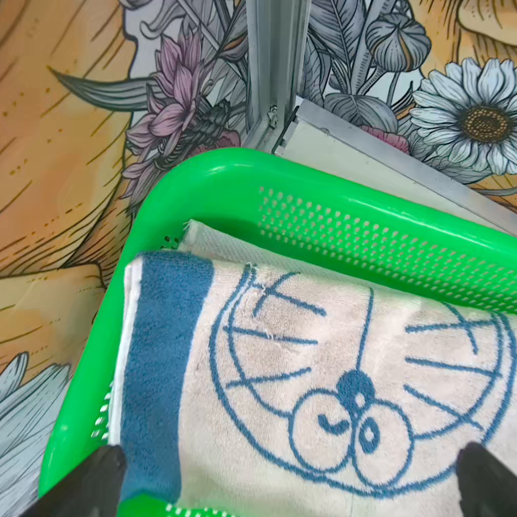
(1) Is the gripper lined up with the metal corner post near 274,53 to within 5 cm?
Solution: no
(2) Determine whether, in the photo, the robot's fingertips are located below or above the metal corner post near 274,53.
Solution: The robot's fingertips appear below the metal corner post near 274,53 in the photo.
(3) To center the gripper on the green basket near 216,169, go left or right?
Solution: Pretty sure it's left.
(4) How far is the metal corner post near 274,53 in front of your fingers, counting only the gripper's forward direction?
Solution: 0.287 m.
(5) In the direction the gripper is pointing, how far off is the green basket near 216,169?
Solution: 0.178 m or so.
